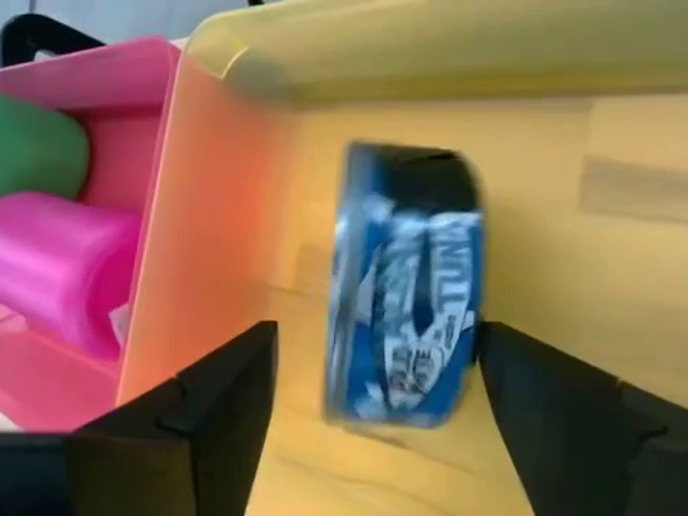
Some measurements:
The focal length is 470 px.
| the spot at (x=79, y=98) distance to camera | 30.3 centimetres. |
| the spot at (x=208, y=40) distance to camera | 18.3 centimetres. |
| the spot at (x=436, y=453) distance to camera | 18.3 centimetres. |
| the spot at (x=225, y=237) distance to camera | 20.7 centimetres. |
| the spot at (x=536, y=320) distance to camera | 16.7 centimetres. |
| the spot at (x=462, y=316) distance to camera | 11.1 centimetres. |
